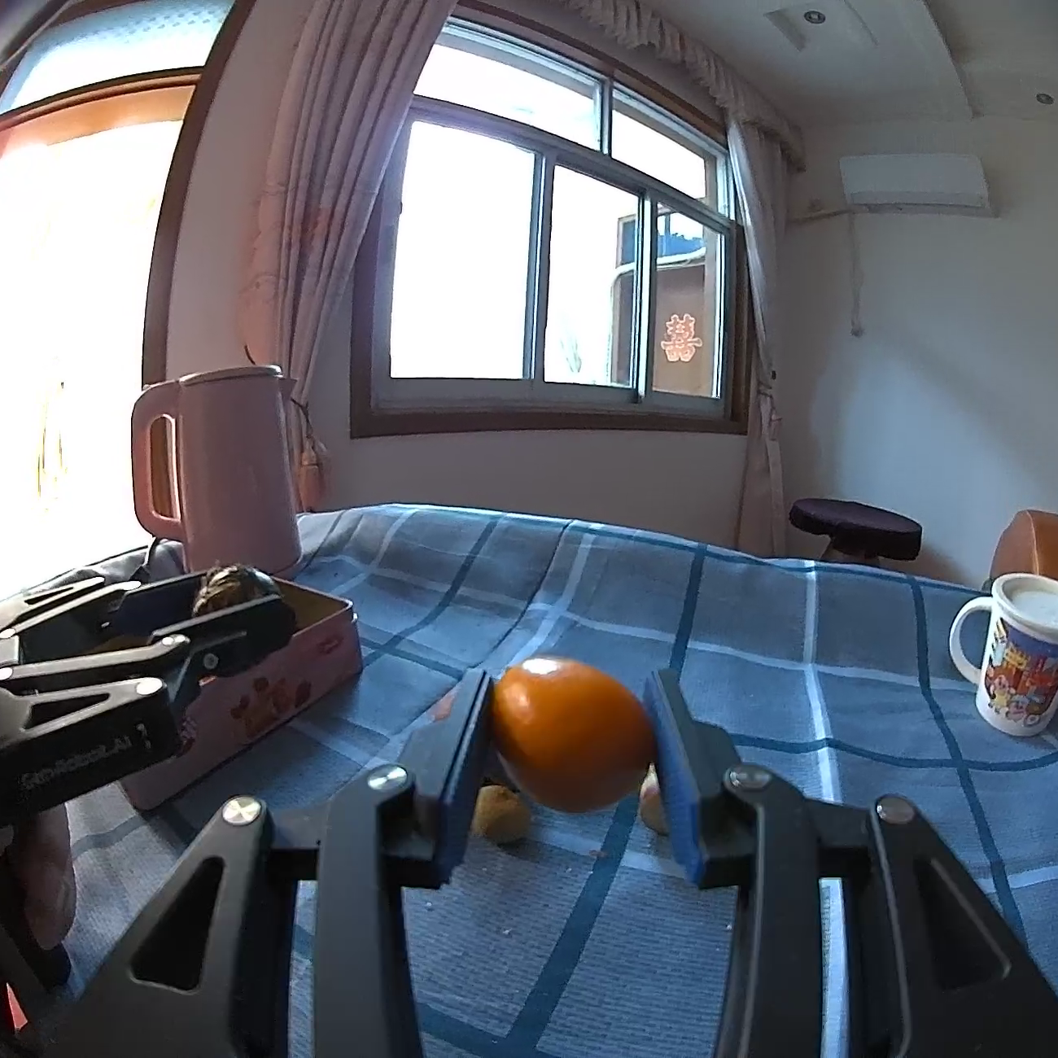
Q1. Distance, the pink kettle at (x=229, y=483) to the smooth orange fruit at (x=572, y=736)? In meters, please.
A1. From the pink kettle at (x=229, y=483) to the smooth orange fruit at (x=572, y=736) it is 0.470 m.

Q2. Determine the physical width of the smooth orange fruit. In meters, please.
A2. The true width of the smooth orange fruit is 0.032 m.

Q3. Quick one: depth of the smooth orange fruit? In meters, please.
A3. From the lens, the smooth orange fruit is about 0.096 m away.

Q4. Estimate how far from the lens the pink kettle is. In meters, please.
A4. Looking through the camera, the pink kettle is about 0.409 m away.

